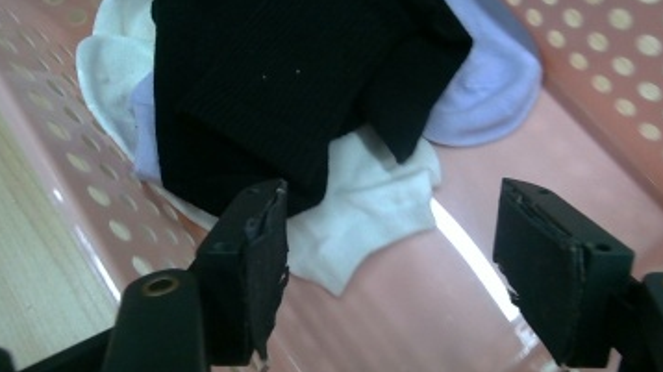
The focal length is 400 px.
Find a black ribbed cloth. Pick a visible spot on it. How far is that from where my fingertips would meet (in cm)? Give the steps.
Where the fingertips would meet: at (388, 208), depth ≈ 11.2 cm
Black ribbed cloth: at (310, 50), depth ≈ 18.3 cm
Ahead = object depth − fingertip depth = 18.3 − 11.2 = 7.1 cm
Right of the fingertips ≈ -3.0 cm
Down from the fingertips ≈ -6.8 cm
Straight-line distance = √(ahead² + right² + down²) = √(7.1² + (-3.0)² + (-6.8)²) = 10.3 cm
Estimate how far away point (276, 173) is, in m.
0.170
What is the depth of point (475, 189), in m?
0.198
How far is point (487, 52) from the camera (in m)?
0.205
